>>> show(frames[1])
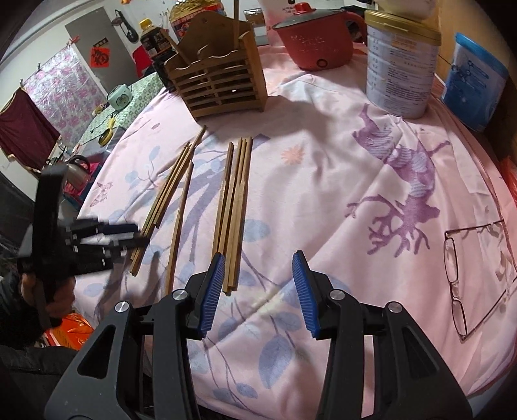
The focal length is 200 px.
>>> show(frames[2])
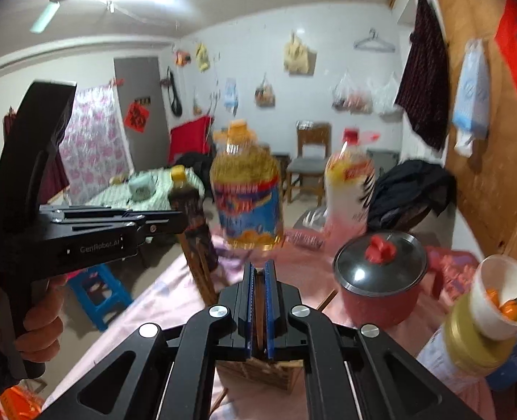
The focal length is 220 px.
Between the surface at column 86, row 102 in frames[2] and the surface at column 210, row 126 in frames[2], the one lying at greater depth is the surface at column 210, row 126 in frames[2].
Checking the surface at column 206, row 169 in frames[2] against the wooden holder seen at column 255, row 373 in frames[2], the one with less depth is the wooden holder seen at column 255, row 373 in frames[2].
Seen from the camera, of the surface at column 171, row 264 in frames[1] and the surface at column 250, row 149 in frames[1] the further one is the surface at column 250, row 149 in frames[1].
